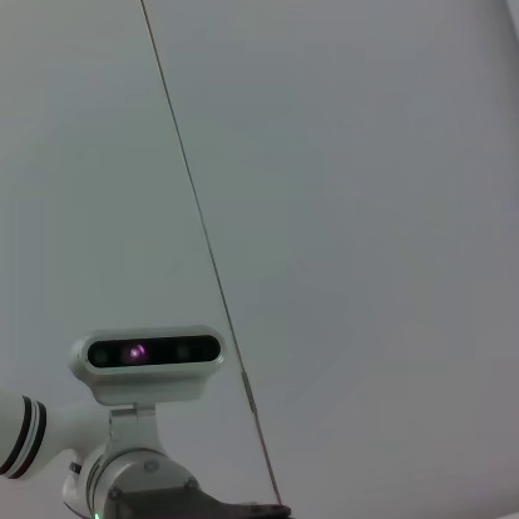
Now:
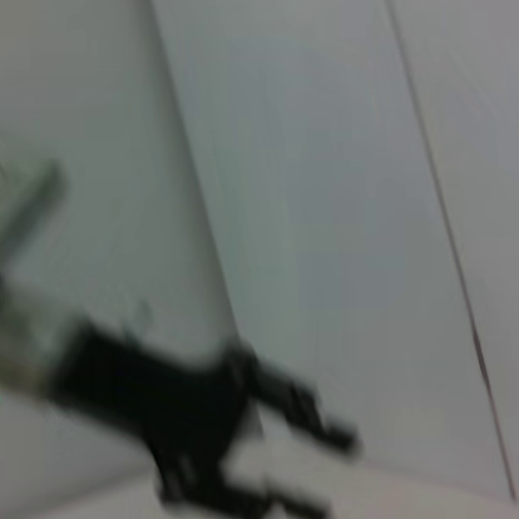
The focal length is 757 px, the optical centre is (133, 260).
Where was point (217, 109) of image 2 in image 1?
out of view
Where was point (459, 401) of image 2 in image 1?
out of view
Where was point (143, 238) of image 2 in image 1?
[466, 191]
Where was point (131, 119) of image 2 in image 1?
[447, 40]
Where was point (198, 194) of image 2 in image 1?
out of view
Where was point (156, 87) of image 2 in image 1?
out of view
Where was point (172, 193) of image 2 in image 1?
[506, 130]
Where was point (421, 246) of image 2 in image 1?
out of view
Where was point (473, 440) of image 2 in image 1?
out of view
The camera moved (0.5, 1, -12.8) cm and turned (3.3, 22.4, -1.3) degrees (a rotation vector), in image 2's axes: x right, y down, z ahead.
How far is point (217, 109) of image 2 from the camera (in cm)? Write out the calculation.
Same point in image 1: out of view, so can't triangulate
Estimated depth ≈ 92.7 cm
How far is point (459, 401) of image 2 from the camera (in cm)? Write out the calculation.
Same point in image 1: out of view, so can't triangulate
Estimated depth ≈ 69.2 cm
